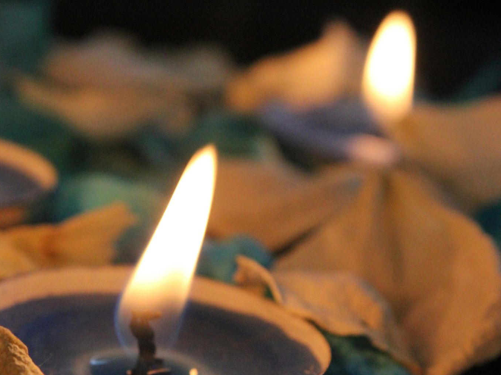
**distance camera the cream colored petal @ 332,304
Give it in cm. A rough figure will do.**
About 13 cm.

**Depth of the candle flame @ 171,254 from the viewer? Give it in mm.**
Looks like 122 mm.

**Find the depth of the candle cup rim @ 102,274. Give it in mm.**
Somewhere near 134 mm.

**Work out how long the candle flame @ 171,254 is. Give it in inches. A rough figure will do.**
I make the candle flame @ 171,254 about 1 in.

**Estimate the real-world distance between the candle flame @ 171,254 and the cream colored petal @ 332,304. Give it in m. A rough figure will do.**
approx 0.02 m

